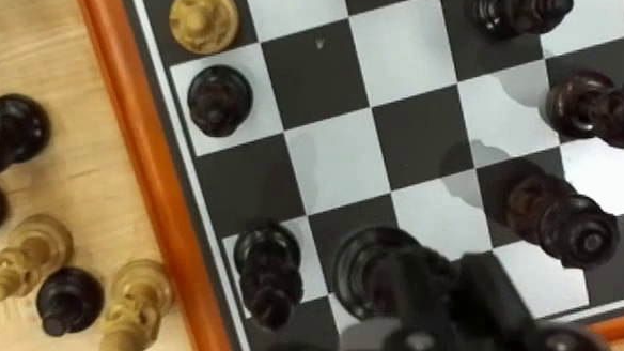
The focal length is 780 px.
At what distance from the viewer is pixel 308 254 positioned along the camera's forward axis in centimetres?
35.3

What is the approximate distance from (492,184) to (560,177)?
0.031 metres

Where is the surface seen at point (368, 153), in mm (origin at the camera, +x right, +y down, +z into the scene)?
(25, -9, 346)

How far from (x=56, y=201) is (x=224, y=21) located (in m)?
0.119

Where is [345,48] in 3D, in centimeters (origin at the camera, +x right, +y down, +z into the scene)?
(1.4, -5.4, 33.7)

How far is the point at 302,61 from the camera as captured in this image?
33.7 centimetres

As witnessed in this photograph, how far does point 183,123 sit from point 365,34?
0.284ft

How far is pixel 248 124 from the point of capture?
341 mm

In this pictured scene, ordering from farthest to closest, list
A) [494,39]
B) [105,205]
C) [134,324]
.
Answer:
[105,205], [494,39], [134,324]

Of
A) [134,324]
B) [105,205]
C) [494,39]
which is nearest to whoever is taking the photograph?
[134,324]

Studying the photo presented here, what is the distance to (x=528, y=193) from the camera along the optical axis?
1.086 feet

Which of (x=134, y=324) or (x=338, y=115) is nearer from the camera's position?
(x=134, y=324)

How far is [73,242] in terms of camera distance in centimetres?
36.5

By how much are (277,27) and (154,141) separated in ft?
0.237

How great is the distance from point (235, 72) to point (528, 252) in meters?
0.155

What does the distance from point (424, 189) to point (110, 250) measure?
0.149 meters

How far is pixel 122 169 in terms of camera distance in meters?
0.360

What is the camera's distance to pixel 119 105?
13.44 inches

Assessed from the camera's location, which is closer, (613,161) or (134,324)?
(134,324)

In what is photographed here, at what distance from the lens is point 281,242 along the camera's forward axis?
33.8 cm

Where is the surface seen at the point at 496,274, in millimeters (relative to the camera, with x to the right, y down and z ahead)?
(36, 19, 153)

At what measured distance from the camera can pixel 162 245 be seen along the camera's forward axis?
1.166 ft

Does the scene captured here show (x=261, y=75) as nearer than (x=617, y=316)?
Yes
